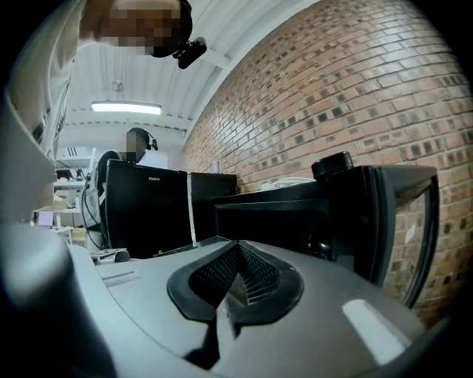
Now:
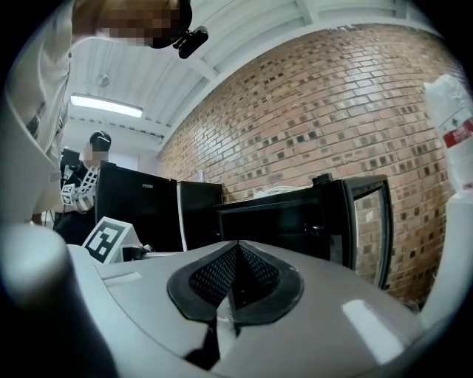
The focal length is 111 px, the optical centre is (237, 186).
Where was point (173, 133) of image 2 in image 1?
[194, 126]
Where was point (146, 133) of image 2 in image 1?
[170, 128]
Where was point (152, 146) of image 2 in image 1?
[177, 140]
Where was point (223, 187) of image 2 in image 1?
[238, 178]
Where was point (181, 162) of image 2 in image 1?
[201, 154]
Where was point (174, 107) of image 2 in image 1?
[192, 100]
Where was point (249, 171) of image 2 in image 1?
[264, 160]
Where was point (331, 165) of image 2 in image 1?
[363, 150]
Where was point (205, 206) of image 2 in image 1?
[217, 197]
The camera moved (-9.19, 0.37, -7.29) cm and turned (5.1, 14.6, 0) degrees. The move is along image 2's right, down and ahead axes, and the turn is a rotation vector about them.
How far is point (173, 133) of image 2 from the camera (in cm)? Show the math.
In image 1: (194, 126)
Lens distortion: too large to triangulate
Estimated depth ~ 177.3 cm
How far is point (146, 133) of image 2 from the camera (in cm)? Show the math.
In image 1: (170, 128)
Lens distortion: too large to triangulate
Estimated depth ~ 204.3 cm
